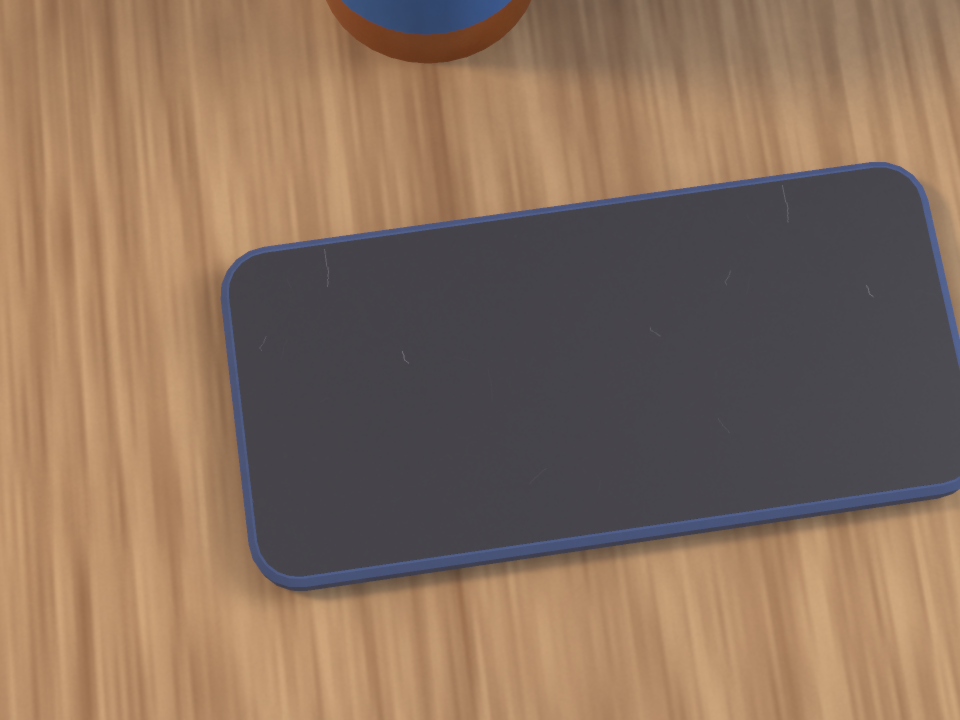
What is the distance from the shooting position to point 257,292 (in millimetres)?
398

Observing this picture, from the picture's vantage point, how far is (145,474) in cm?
39.6

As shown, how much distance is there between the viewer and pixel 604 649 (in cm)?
38.5

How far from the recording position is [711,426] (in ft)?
1.28

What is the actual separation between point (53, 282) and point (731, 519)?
0.15 metres

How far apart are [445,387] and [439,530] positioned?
30mm

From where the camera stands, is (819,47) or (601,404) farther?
(819,47)

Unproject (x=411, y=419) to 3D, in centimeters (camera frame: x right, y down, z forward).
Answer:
(-1.4, 1.2, 39.0)

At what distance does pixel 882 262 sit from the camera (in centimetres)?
39.9

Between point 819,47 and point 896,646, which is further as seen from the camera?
point 819,47

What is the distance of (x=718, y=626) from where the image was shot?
0.39m

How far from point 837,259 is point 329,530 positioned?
12.3 centimetres

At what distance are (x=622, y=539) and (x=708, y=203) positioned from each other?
0.249ft

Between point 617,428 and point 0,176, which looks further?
point 0,176

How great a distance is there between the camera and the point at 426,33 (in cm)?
40.6

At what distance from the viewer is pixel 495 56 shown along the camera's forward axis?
0.42 meters

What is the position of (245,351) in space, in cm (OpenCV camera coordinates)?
(-5.0, -0.2, 39.4)

